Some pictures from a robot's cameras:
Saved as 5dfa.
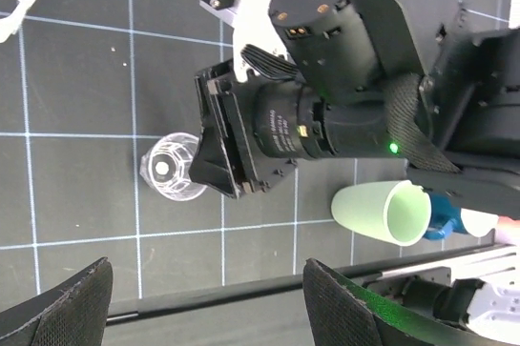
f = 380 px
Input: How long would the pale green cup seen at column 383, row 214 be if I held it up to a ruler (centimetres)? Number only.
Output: 12
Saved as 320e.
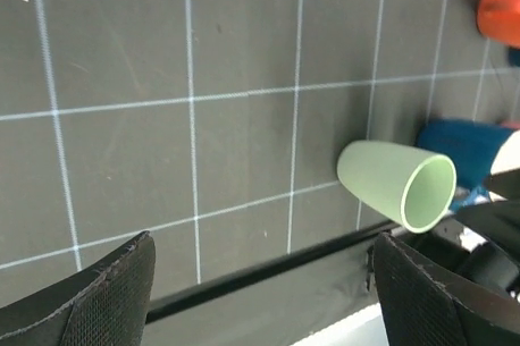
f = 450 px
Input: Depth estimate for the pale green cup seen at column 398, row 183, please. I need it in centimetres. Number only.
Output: 41
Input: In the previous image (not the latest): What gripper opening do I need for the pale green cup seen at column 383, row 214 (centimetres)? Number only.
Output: 7
